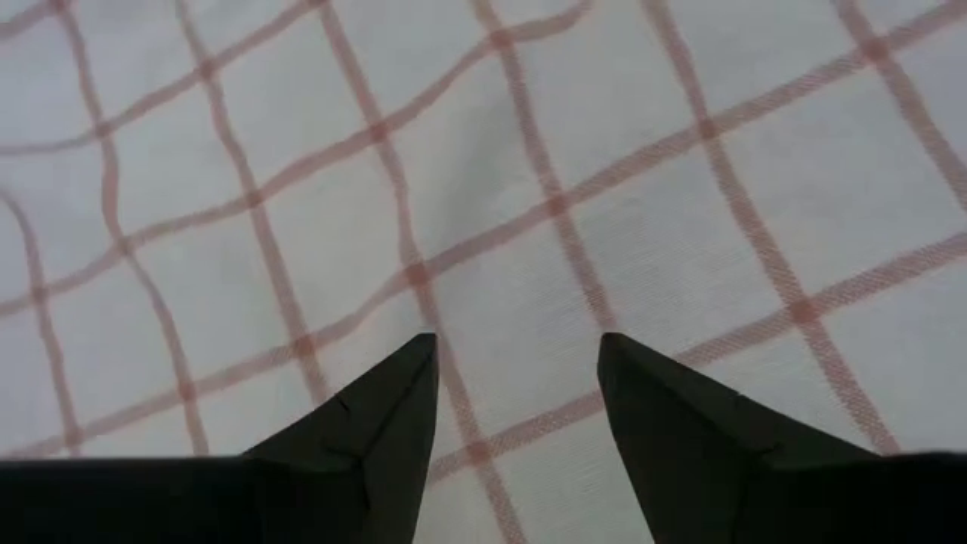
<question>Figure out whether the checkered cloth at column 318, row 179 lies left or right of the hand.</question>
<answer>Left</answer>
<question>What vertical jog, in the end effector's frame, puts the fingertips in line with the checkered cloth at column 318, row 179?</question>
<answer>Up: 24 mm</answer>
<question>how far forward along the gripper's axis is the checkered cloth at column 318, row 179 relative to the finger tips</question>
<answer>92 mm</answer>
